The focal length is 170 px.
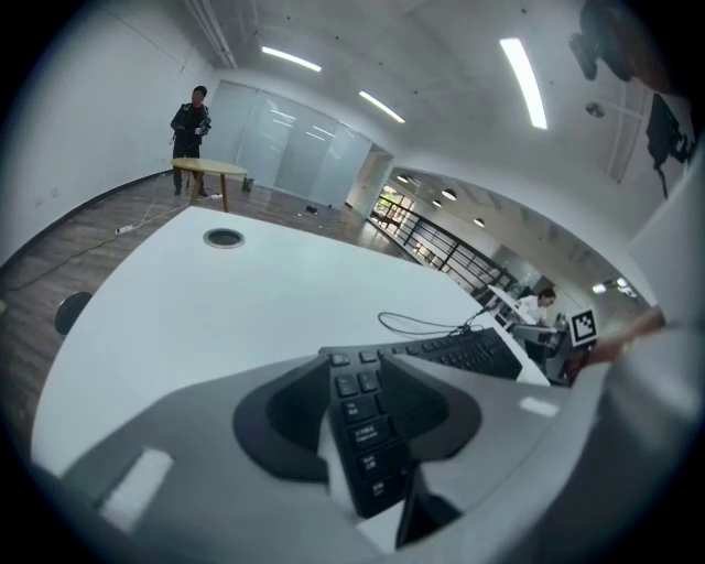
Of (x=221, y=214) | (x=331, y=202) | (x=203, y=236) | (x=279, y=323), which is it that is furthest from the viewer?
(x=331, y=202)

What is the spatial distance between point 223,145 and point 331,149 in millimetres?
2754

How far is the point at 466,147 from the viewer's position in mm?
2768

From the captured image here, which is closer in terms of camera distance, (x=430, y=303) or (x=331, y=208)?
(x=430, y=303)

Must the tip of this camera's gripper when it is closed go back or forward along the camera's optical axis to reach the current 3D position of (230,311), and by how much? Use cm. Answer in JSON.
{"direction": "forward", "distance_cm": 3.2}

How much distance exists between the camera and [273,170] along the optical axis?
3597 mm

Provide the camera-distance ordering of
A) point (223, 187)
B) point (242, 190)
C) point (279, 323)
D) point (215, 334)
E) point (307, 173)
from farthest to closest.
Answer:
point (307, 173)
point (242, 190)
point (223, 187)
point (279, 323)
point (215, 334)

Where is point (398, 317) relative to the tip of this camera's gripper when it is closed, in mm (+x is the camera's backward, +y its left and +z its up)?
(-153, -64, -10)

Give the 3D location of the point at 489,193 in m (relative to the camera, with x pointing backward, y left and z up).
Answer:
(-2.577, -2.707, 1.715)

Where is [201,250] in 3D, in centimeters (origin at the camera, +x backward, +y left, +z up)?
(-17.8, 20.9, 3.9)

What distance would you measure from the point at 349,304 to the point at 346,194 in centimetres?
528.8

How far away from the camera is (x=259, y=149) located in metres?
3.146

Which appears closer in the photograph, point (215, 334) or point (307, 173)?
point (215, 334)

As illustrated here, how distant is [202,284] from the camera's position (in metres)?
0.143

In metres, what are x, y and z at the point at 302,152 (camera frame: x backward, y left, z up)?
(-3.608, 1.344, 3.275)

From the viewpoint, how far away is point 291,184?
13.114 ft

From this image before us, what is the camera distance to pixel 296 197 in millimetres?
4123

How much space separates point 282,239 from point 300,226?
2433 millimetres

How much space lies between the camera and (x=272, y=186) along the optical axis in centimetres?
383.8

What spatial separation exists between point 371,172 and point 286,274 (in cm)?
633.4

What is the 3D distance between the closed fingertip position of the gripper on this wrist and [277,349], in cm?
8.5

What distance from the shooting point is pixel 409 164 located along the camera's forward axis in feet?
13.870

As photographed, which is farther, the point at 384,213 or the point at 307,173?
the point at 384,213

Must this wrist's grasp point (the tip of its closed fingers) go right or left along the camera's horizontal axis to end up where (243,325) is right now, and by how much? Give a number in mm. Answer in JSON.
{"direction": "left", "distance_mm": 114}

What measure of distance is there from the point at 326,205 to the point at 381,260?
4909 millimetres

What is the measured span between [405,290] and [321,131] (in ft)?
16.467

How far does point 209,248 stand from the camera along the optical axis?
193mm
